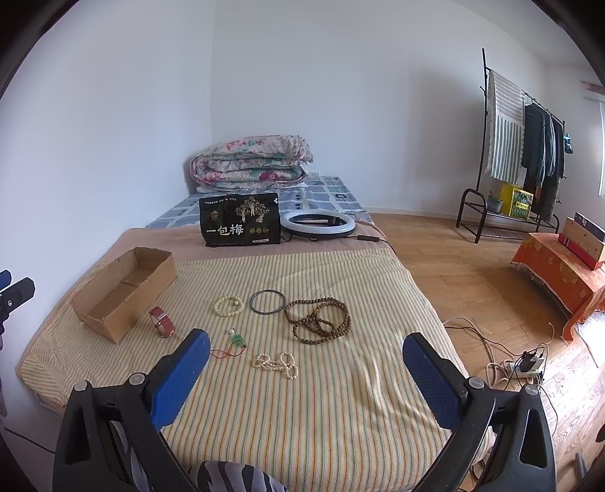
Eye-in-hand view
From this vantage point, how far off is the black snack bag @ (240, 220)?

Approximately 64 cm

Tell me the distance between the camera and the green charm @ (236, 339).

Approximately 37 cm

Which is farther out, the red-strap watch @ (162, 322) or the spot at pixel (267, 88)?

The spot at pixel (267, 88)

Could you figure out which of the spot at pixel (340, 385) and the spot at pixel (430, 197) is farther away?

The spot at pixel (430, 197)

